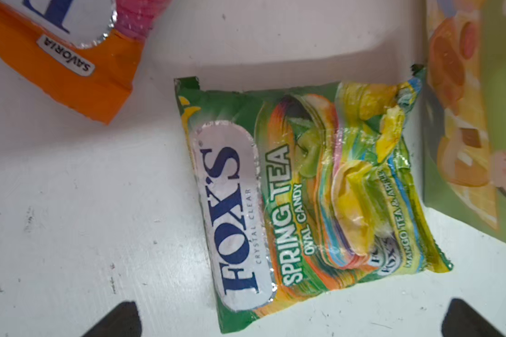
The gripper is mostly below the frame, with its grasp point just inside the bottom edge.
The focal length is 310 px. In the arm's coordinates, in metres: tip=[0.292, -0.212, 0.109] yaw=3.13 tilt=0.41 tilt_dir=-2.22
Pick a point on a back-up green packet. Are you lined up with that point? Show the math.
Back-up green packet: pixel (315, 223)
Where the gripper would land: (253, 242)
Gap right in the picture ≈ 0.031 m
Gap up in the picture ≈ 0.007 m
Picture right, in the arm's axes = (cos(yaw), sin(yaw)) = (cos(3.13), sin(3.13)) = (-1.000, 0.012)
Picture up, in the arm's axes = (-sin(yaw), cos(yaw)) = (-0.012, -1.000)
Move = gap right × picture right + gap up × picture up = 0.031 × (-1.000, 0.012) + 0.007 × (-0.012, -1.000) = (-0.031, -0.007) m
New position = tip + move = (0.292, -0.212) + (-0.031, -0.007) = (0.261, -0.219) m
Length of the move = √((-0.031)² + (-0.007)²) = 0.032 m
Lined up (within 0.02 m)? 0.032 ≥ 0.02, so no
